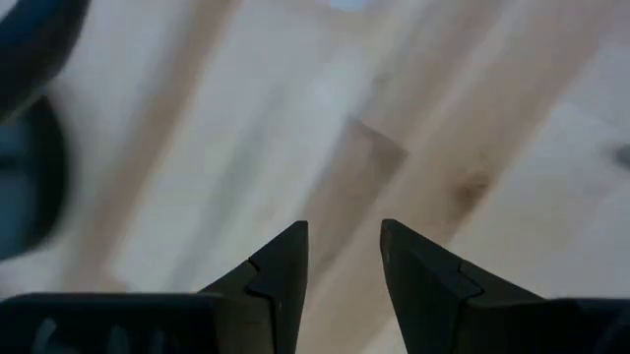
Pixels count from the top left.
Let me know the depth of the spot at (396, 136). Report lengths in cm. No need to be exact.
Approximately 17 cm.
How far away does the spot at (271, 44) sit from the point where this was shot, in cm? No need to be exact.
Close to 18 cm.
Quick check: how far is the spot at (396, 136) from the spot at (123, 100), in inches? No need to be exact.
Somewhere around 7 in.
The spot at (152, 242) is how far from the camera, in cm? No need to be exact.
22 cm.
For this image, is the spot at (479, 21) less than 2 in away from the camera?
No
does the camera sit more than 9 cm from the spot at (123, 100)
Yes
